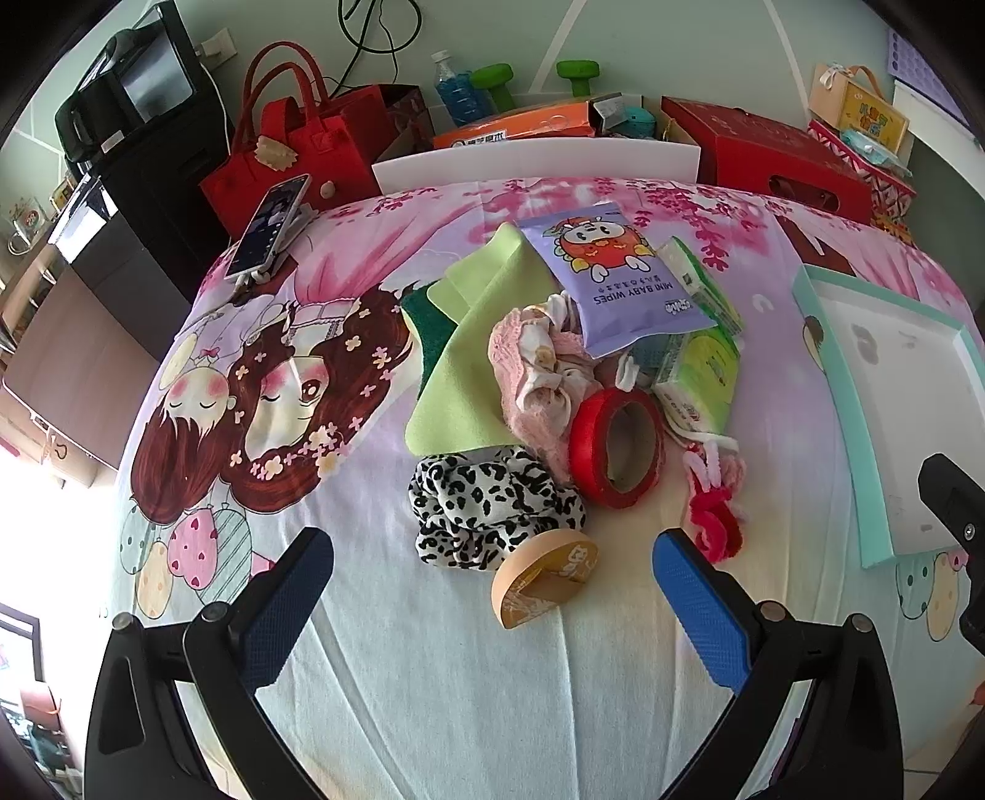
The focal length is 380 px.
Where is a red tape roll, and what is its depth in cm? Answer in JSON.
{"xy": [627, 426], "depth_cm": 19.0}
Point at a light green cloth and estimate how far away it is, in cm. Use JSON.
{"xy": [456, 415], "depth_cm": 16.9}
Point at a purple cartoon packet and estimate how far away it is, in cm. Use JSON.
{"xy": [627, 295], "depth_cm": 15.0}
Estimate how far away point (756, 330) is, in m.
0.218
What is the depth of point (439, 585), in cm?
17.4
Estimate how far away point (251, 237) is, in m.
0.352
